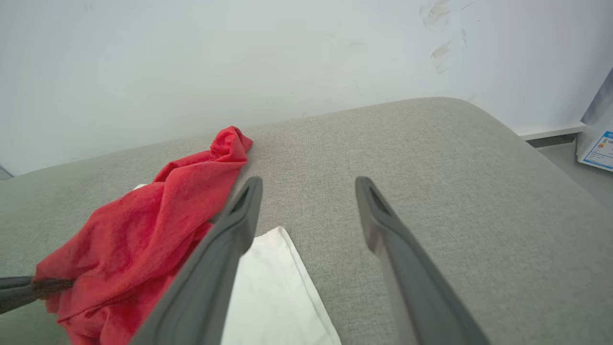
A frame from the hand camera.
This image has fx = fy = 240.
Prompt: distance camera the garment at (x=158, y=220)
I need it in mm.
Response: Roughly 210 millimetres.

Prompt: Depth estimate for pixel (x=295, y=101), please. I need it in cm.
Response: Roughly 61.2 centimetres.

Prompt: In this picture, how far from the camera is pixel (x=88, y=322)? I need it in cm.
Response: Roughly 18.0 centimetres.

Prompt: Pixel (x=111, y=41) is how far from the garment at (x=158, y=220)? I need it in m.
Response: Roughly 0.541 metres.

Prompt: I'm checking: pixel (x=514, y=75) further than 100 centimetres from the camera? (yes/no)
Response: No.

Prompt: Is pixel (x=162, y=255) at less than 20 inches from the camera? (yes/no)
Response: Yes.

